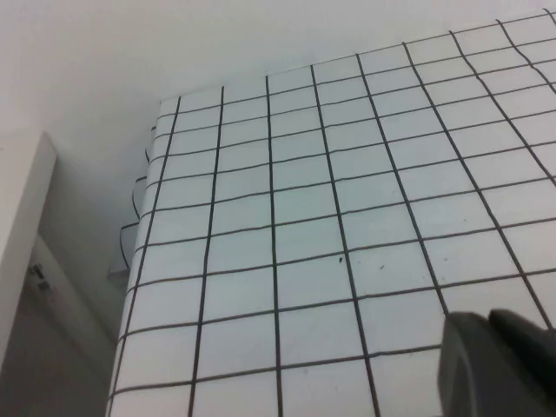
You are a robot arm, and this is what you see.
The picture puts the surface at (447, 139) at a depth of 46.9 cm.
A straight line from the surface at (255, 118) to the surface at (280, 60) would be 9.3 cm long.
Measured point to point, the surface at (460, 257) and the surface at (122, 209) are 50.9 cm apart.
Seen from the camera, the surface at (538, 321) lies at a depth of 32.2 cm.
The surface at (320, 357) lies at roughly 33.8 cm from the camera.
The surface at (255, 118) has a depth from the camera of 57.4 cm.
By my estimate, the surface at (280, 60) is 61.9 cm from the camera.
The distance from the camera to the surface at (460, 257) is 36.6 cm.
